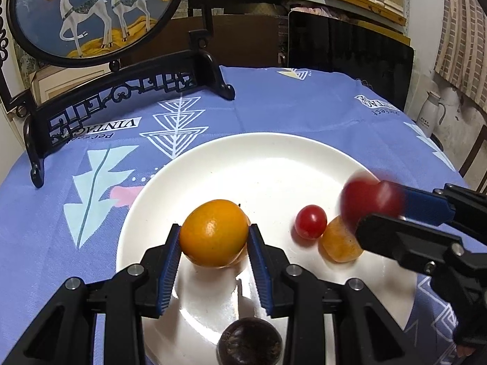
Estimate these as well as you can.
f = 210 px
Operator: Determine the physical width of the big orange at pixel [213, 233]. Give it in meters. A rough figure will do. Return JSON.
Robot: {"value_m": 0.03}
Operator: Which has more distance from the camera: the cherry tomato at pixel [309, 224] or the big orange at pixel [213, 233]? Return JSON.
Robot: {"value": "cherry tomato"}
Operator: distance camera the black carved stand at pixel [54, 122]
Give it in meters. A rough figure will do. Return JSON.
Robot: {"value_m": 0.28}
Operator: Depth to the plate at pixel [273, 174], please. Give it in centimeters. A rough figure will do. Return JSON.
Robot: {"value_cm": 22}
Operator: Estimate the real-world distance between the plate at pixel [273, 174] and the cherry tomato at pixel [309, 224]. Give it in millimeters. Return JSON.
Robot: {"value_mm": 81}
